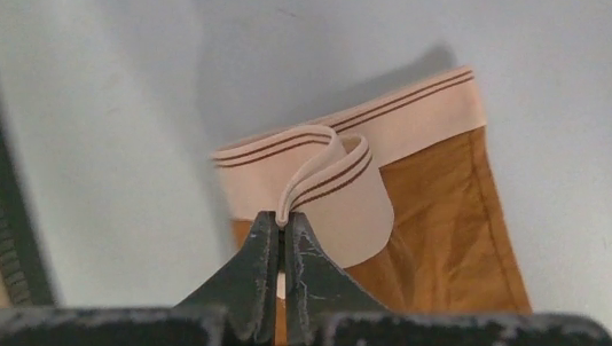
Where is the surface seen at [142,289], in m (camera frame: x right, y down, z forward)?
(-0.089, 0.063, 0.267)

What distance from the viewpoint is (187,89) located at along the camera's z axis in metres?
0.252

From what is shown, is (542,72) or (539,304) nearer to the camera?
(542,72)

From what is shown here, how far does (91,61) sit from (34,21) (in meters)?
0.031

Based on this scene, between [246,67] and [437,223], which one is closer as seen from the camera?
[246,67]

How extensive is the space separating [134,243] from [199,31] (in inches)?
4.60

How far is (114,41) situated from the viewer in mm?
239

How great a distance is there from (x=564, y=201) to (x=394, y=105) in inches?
5.36

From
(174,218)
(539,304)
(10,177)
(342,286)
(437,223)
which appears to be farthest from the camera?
(539,304)

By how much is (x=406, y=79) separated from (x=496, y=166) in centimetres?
8.1

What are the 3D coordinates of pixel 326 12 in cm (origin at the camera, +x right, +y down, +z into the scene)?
(1.0, -8.5, 26.0)

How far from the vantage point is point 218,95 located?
0.841 ft

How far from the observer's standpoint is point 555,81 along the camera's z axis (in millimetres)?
301

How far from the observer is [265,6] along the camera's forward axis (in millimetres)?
252

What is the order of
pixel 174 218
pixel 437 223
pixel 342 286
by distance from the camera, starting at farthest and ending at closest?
pixel 437 223
pixel 174 218
pixel 342 286

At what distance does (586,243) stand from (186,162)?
0.263m

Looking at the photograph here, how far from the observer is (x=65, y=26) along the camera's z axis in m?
0.233

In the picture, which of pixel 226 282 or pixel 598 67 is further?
pixel 598 67

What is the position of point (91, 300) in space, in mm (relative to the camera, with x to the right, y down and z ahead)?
(-116, 69, 262)

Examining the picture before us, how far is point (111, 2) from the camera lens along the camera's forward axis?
0.772 feet

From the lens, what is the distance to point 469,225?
0.302 m

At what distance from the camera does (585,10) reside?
295 millimetres

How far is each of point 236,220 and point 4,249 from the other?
110 mm
